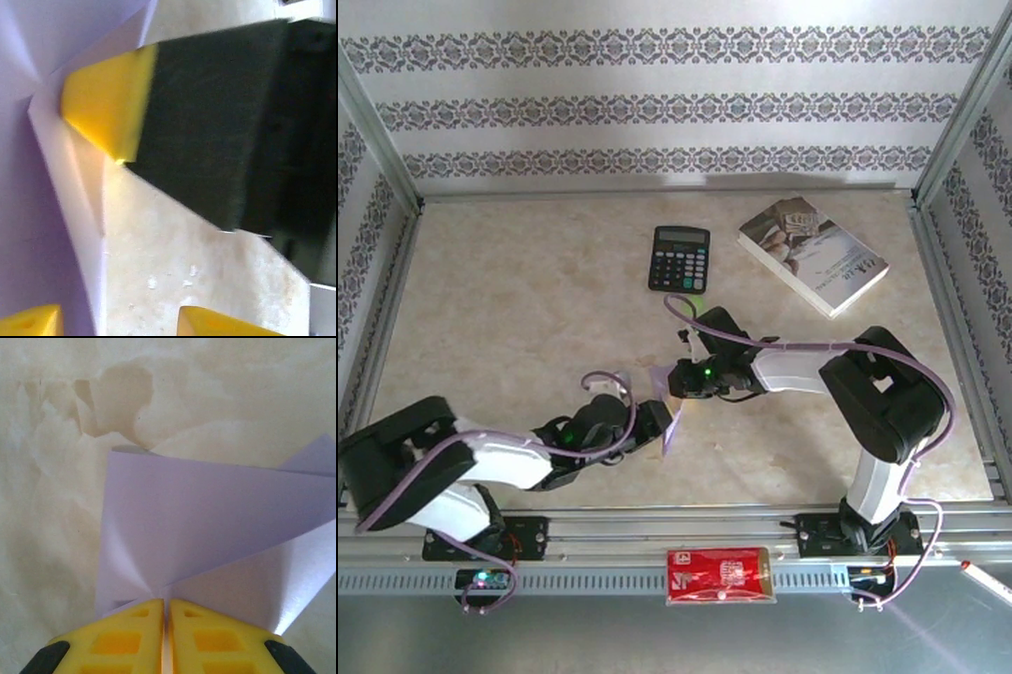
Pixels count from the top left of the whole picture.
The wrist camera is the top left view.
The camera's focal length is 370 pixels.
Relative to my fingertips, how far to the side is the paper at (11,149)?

left 3.4 cm

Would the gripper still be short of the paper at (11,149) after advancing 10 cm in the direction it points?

no

